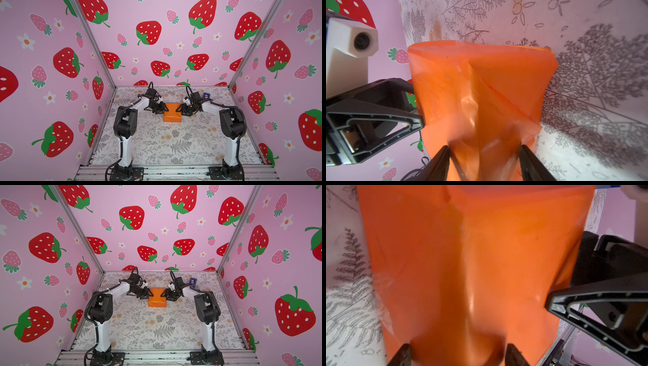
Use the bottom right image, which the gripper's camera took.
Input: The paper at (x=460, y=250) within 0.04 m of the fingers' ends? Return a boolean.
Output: false
